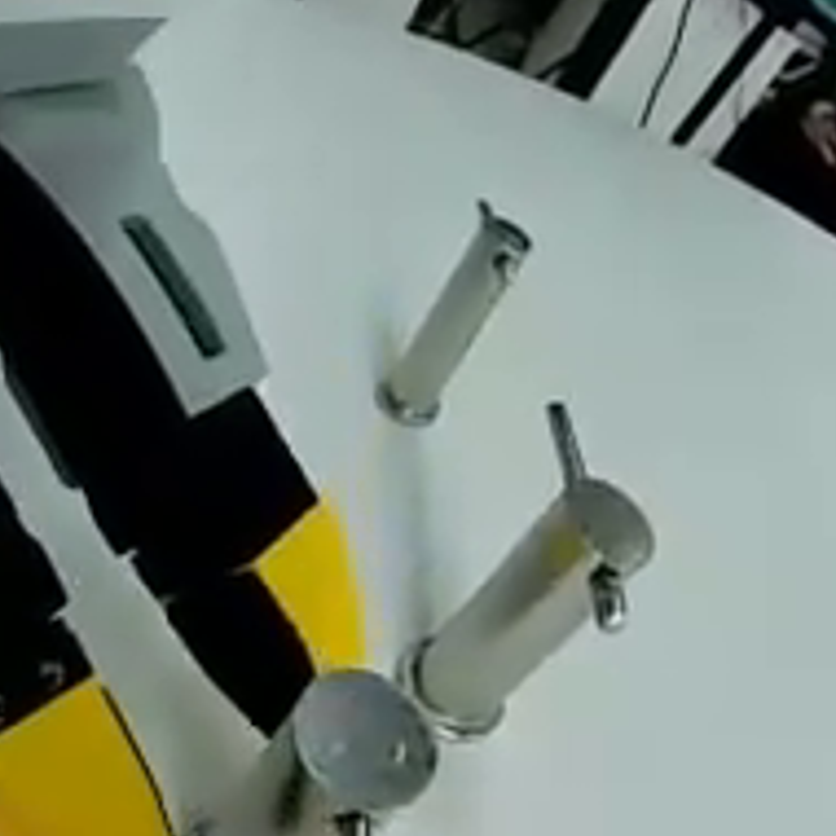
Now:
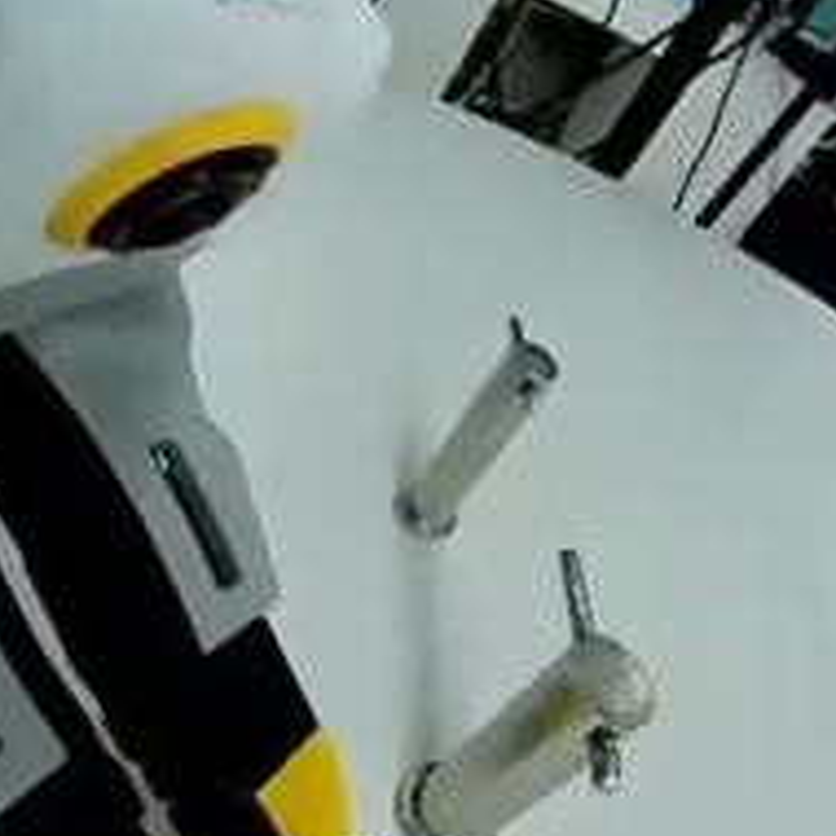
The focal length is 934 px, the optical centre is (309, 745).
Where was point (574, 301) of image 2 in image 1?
[542, 205]
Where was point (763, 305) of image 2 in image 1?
[734, 216]
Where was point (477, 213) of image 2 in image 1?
[441, 128]
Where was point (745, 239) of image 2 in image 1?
[715, 159]
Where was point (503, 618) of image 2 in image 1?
[493, 501]
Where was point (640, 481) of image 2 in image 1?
[622, 374]
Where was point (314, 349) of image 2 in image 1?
[285, 255]
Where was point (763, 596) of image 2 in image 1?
[753, 483]
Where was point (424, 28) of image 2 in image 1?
out of view
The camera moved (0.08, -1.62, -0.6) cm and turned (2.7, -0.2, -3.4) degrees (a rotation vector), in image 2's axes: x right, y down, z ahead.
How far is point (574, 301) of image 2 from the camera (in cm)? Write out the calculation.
In image 1: (542, 205)
Lens distortion: too large to triangulate
Depth ≈ 36.5 cm
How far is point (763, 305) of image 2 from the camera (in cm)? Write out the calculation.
In image 1: (734, 216)
Lens distortion: too large to triangulate
Depth ≈ 47.0 cm
